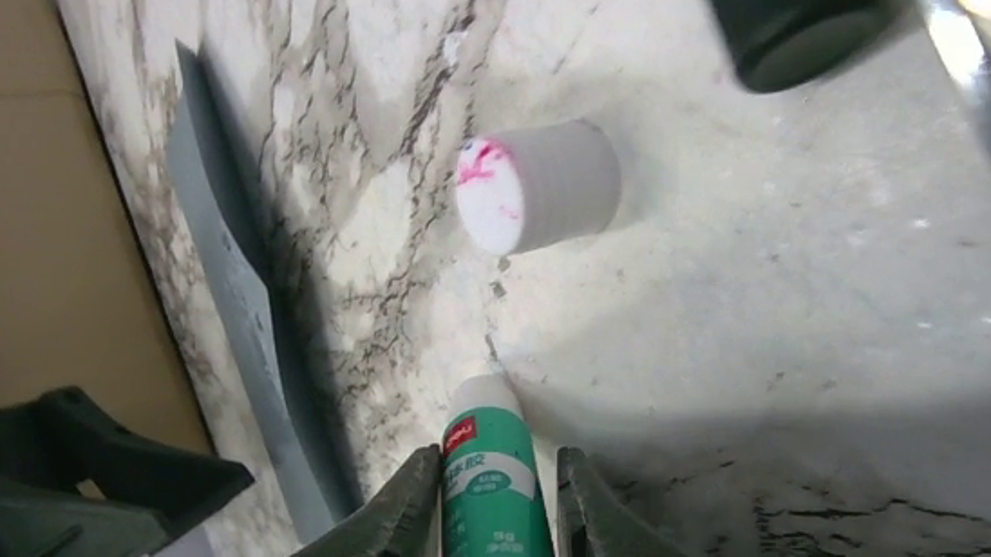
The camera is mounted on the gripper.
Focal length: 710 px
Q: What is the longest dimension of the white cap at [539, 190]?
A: 2.8cm.
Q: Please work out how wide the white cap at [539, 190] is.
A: 1.9cm.
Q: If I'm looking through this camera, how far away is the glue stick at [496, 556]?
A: 10.9cm.
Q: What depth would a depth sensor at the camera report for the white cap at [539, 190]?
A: 11.0cm.
